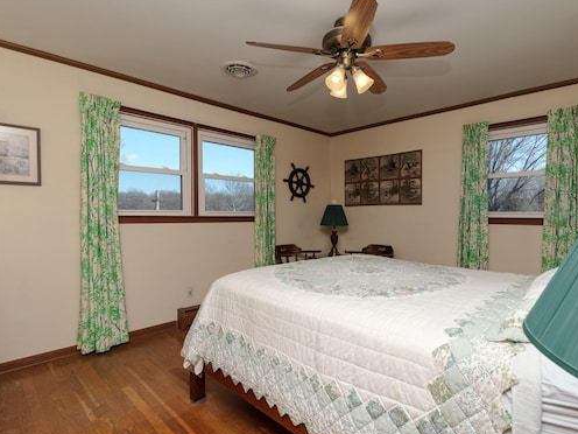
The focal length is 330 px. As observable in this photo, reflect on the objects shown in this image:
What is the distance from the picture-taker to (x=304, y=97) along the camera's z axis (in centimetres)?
359

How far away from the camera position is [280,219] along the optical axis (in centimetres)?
450

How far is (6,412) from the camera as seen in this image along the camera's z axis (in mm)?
2114

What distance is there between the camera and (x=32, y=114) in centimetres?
275

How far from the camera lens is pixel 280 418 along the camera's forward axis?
1615mm

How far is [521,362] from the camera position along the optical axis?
3.02 feet

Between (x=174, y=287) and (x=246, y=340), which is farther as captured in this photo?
(x=174, y=287)

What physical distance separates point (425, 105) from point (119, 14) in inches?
122

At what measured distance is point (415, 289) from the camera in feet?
5.63

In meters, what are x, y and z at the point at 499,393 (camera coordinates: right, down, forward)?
(0.63, 0.53, 0.93)

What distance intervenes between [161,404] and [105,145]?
2184 mm

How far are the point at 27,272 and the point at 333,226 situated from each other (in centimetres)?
351

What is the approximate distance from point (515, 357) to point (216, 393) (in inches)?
75.9

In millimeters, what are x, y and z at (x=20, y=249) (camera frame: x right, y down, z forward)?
(-2072, 253, 2702)

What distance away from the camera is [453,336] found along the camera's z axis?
111cm

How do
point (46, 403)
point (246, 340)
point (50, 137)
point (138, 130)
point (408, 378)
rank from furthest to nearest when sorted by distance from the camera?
point (138, 130), point (50, 137), point (46, 403), point (246, 340), point (408, 378)

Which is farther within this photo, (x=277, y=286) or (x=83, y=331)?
(x=83, y=331)

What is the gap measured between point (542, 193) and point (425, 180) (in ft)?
4.02

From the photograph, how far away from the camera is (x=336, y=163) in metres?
5.14

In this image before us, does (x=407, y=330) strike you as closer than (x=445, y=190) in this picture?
Yes

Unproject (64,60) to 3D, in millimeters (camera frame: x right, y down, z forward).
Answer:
(-1826, -1283, 2854)

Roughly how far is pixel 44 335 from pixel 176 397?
1.38m

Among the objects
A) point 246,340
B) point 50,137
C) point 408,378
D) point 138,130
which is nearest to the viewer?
point 408,378
